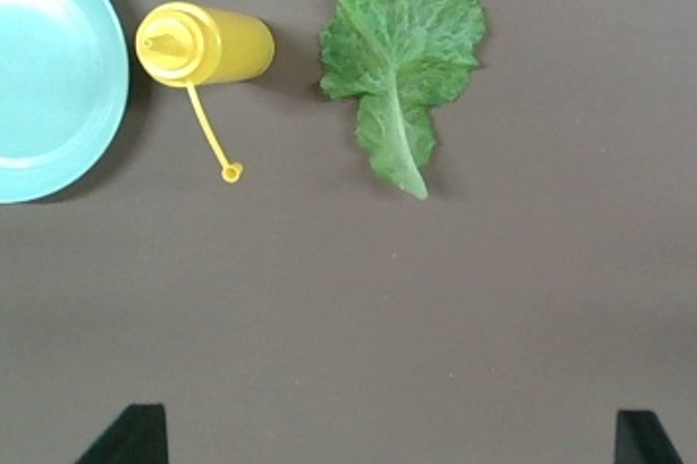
Would moving the gripper left in the camera's view bring it closer to the yellow bottle @ 206,44?
[1] yes
[2] no
1

If the camera swivels sideways, in which direction, right or left, does the yellow bottle @ 206,44 get centred before it is lost?
[1] right
[2] left
2

